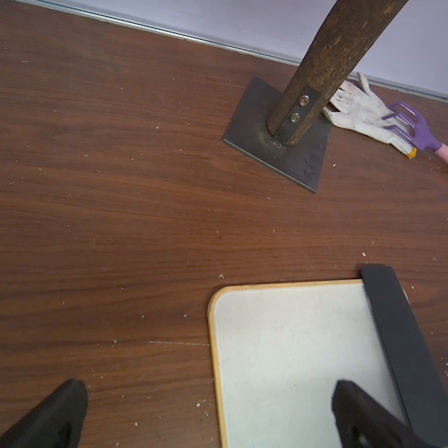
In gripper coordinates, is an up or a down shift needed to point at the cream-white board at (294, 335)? It's down in the gripper's frame.
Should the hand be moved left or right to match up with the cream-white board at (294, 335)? Right for the cream-white board at (294, 335).
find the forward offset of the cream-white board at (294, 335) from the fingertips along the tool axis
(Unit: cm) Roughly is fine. The cream-white board at (294, 335) is 12 centimetres ahead.
